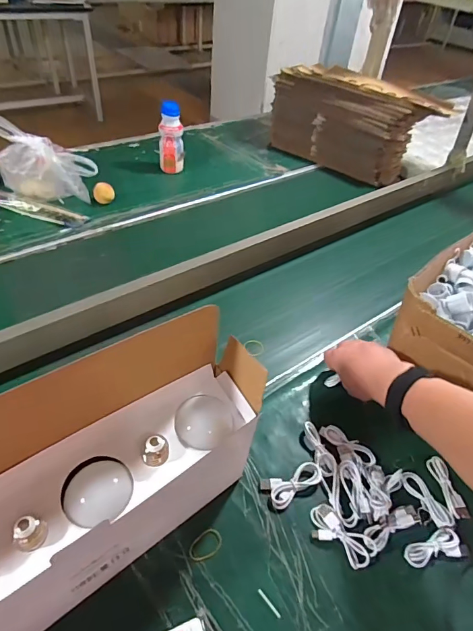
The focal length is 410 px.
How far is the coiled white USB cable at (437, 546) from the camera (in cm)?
45.8
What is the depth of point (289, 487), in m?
0.492
